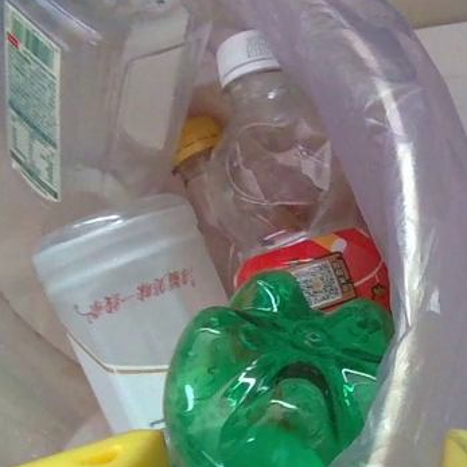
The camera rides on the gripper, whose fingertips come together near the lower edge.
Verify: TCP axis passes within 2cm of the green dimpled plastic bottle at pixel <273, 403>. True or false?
true

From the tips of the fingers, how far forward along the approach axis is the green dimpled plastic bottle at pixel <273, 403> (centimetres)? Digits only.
2.2

